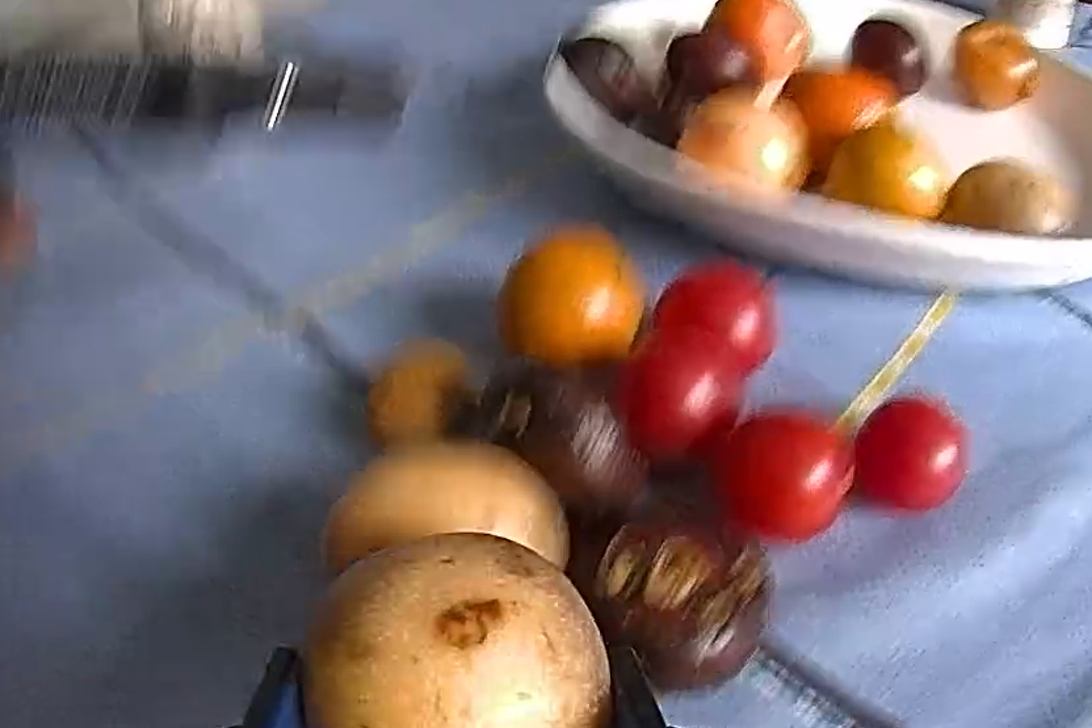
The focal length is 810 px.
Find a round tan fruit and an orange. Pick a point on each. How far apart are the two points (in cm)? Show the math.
Round tan fruit: pixel (461, 687), depth ≈ 9.8 cm
Orange: pixel (572, 301), depth ≈ 19.4 cm
Gap in the image plane ≈ 7.3 cm
Depth gap = 19.4 − 9.8 = 9.6 cm
Distance = √(gap in the image plane² + depth gap²) = √(7.3² + 9.6²) = 12.1 cm
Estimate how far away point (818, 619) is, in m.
0.156
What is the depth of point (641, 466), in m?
0.168
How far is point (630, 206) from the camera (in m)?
0.271
